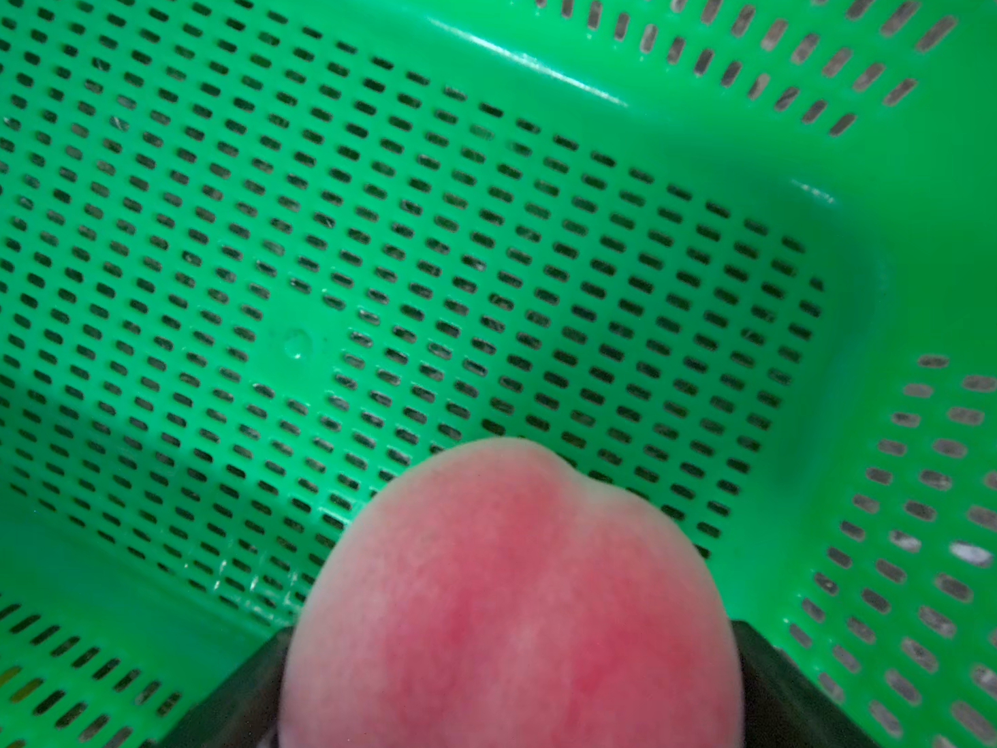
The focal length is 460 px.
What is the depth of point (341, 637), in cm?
6.6
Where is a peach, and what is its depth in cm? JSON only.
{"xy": [513, 654], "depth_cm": 6.3}
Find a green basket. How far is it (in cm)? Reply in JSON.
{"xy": [754, 240], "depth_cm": 12.8}
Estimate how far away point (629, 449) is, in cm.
13.4
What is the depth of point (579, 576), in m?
0.07
